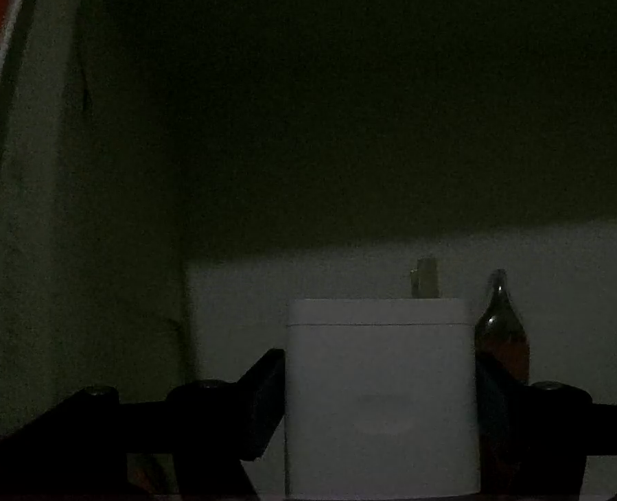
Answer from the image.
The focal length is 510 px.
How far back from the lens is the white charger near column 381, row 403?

Depth: 12.1 cm.

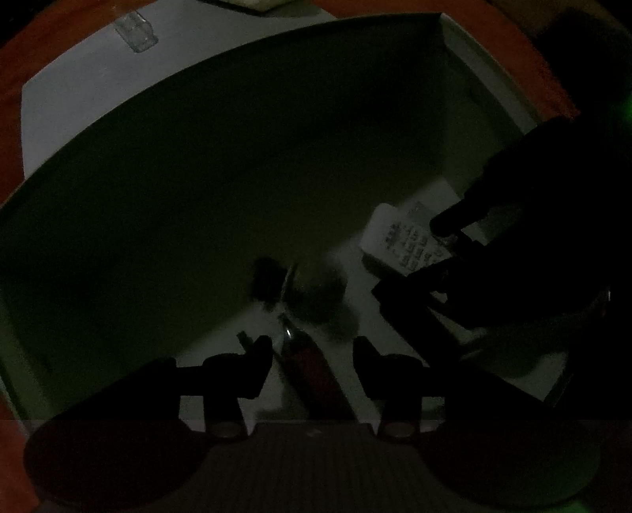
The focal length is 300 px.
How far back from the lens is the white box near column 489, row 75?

Depth: 14.9 cm.

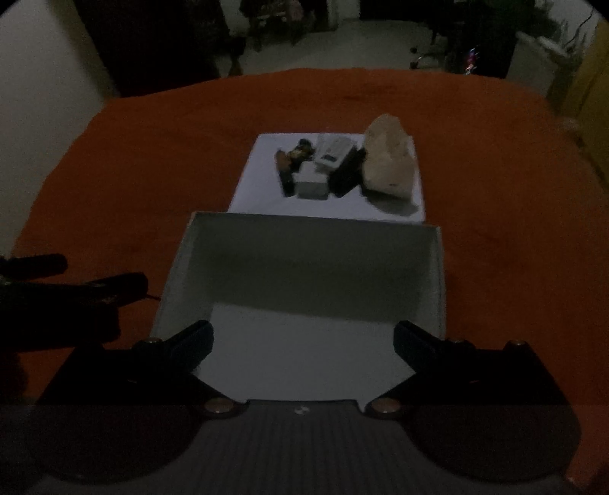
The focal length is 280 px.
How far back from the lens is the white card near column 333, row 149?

Depth: 50.3 cm.

